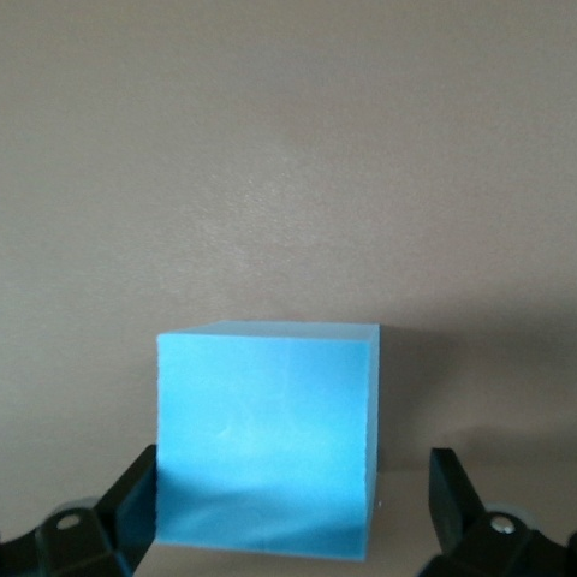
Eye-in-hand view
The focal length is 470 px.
### Compute the distance between the fingertips and the blue block. (in centimeters) Number only.
4.5

